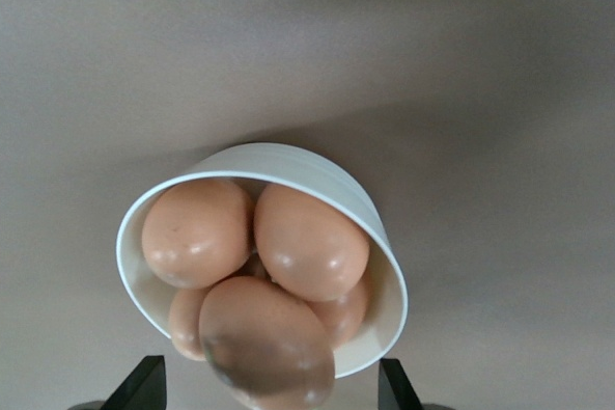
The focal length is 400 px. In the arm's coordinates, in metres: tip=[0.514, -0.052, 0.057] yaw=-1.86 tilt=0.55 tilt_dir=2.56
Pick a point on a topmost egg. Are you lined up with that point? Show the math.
Topmost egg: pixel (266, 345)
Where the gripper would land: (275, 369)
Error right in the image ≈ -0.002 m
Error up in the image ≈ 0.022 m
Image right, in the arm's axes = (cos(yaw), sin(yaw)) = (cos(-1.86), sin(-1.86)) = (-0.285, -0.958)
Image up, in the arm's axes = (-sin(yaw), cos(yaw)) = (0.958, -0.285)
Move = error right × image right + error up × image up = -0.002 × (-0.285, -0.958) + 0.022 × (0.958, -0.285) = (0.022, -0.004) m
New position = tip + move = (0.514, -0.052) + (0.022, -0.004) = (0.536, -0.056) m
Distance to move = √(0.022² + (-0.004)²) = 0.022 m
Lined up (within 0.02 m)? 0.022 ≥ 0.02, so no
